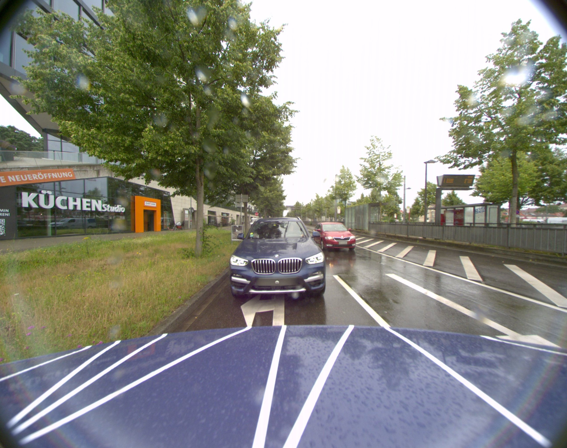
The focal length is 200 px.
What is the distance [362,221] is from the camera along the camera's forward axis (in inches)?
804

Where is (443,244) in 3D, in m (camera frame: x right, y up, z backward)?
(7.95, -0.92, -9.98)

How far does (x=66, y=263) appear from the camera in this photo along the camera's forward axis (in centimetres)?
637

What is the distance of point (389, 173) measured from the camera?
56.5 ft

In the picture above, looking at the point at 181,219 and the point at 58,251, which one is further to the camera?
the point at 181,219

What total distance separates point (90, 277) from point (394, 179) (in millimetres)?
19036

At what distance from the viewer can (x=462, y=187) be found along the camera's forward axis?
10.4 metres

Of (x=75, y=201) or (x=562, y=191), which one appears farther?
(x=562, y=191)

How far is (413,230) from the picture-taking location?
12.4 m

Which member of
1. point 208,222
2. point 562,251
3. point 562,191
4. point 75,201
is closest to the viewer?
point 562,251

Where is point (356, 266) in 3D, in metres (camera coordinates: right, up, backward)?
(2.58, -1.45, -7.14)

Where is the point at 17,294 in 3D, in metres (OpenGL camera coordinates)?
(-5.03, -1.28, -3.75)

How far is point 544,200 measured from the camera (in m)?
23.4

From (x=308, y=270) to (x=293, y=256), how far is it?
40 centimetres

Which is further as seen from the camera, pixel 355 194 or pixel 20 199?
pixel 355 194

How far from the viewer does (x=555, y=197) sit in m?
23.5

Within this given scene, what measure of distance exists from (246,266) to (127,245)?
979 centimetres

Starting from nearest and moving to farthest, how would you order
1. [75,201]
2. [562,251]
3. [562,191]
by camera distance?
[562,251], [75,201], [562,191]

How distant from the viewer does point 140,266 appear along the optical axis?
5.74 metres

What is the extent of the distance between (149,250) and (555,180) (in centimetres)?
3981

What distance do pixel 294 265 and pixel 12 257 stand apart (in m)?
9.38

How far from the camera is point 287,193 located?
36486 millimetres

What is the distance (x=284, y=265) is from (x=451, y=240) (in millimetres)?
10160
